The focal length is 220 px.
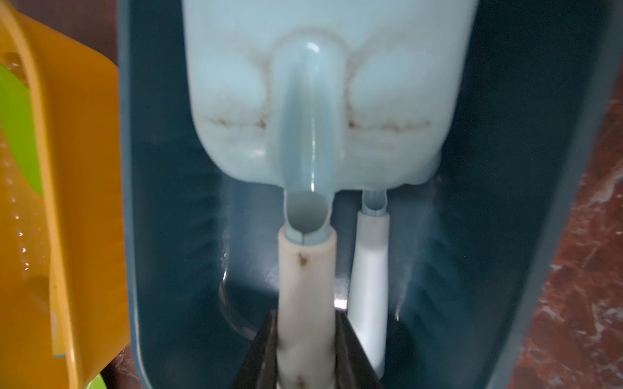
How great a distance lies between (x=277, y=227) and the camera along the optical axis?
0.157m

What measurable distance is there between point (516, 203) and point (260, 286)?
15.5 cm

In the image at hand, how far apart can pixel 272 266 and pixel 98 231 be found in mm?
114

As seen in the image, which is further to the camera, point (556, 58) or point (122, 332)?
point (122, 332)

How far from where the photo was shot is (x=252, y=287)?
0.553 feet

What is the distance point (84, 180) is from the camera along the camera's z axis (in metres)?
0.129

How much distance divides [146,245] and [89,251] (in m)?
0.058

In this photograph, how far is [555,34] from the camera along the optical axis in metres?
0.071

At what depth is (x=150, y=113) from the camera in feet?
0.334

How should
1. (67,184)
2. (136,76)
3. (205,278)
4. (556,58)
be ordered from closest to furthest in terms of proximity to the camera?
(556,58) < (136,76) < (67,184) < (205,278)

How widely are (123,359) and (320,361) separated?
26.2 cm

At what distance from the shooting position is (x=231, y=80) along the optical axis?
6.1cm

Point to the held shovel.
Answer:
(306, 268)

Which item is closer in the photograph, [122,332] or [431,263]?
[431,263]

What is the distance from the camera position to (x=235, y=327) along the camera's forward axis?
16.9 centimetres

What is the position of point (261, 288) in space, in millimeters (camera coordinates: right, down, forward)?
(-34, 67, 168)

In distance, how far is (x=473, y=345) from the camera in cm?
9.0

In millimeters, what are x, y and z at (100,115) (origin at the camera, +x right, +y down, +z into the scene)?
(-128, -47, 137)
